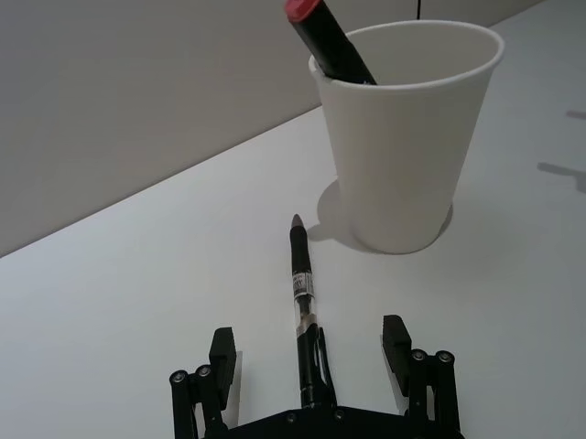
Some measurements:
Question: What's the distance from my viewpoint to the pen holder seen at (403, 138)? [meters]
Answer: 0.168

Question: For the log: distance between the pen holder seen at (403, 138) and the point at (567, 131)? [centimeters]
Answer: 24.8

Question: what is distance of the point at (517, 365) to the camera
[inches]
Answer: 7.3

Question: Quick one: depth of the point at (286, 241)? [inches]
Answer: 10.4

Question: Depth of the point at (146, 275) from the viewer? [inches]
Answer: 9.9

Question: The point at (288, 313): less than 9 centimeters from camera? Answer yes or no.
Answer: No

